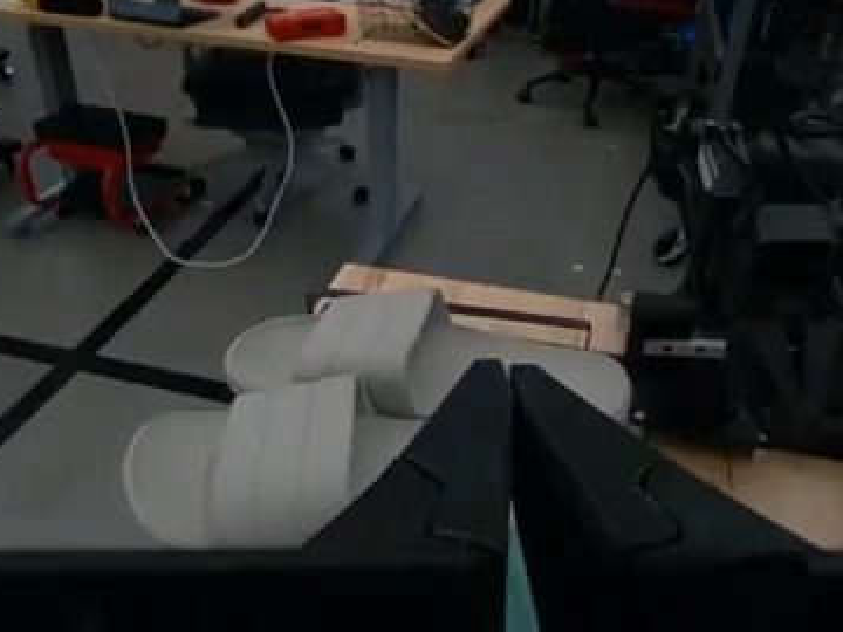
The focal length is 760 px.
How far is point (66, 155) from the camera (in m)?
2.49
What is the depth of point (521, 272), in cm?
245.2
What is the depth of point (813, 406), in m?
0.42
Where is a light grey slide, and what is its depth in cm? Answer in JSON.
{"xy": [382, 338], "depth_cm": 46.3}
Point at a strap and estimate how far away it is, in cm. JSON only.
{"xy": [279, 476], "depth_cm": 38.0}
